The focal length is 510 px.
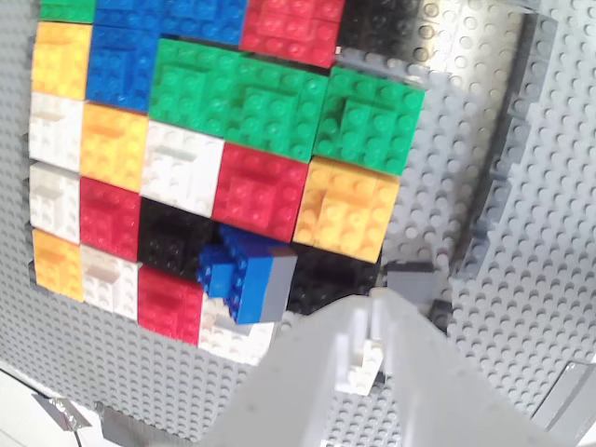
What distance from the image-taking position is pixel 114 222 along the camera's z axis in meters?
0.19

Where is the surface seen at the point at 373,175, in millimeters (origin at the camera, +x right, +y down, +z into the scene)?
(20, -9, 170)

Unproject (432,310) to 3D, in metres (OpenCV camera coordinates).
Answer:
(0.049, 0.045, 0.202)

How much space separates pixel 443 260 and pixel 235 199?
85 mm

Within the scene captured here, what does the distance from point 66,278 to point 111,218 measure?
2.00 inches

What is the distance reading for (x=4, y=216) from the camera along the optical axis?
22.9 cm

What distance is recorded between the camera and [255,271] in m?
0.17

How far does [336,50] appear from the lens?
0.16m

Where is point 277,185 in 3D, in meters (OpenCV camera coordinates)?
(-0.013, -0.006, 0.175)

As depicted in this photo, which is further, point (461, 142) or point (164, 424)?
point (164, 424)

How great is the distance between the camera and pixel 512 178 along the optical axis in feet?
0.59

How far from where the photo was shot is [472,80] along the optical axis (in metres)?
0.17

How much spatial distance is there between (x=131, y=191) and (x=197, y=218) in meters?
0.03

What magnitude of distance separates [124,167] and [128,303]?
0.214 ft

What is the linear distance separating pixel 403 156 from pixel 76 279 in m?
0.15

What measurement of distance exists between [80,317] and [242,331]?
4.46 inches

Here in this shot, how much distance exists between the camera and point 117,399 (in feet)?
0.90

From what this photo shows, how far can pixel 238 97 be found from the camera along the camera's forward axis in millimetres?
165

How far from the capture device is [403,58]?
0.16 meters

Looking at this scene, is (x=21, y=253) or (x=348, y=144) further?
(x=21, y=253)

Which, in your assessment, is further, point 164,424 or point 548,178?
point 164,424
